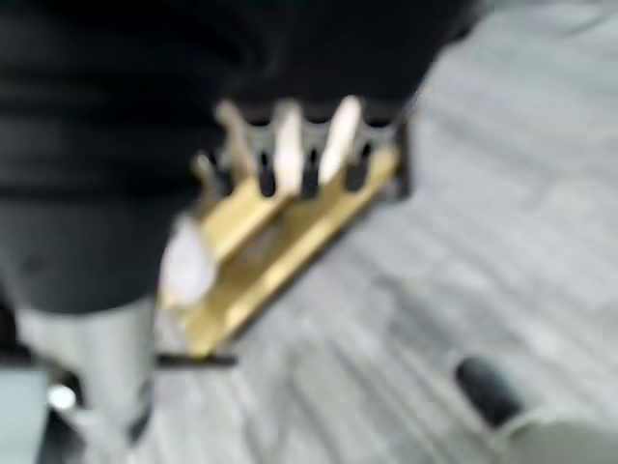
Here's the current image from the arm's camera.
The spot at <501, 321> is at a depth of 53.1 cm.
The z-distance from the camera to the spot at <114, 336> is 9.9 cm.
From the viewpoint of this photo, the spot at <416, 282> is 60.4 cm away.
Going straight from the spot at <114, 336> to the spot at <416, 282> covers 58.9 cm.
Seen from the camera, of the spot at <482, 295> and the spot at <260, 111> the further one is the spot at <482, 295>.
The estimated distance from the spot at <482, 295> to the spot at <246, 62> is 61.6 cm.
From the lens, the spot at <246, 62> is about 6.4 cm away.
Looking through the camera, the spot at <81, 235> is about 8.2 cm away.
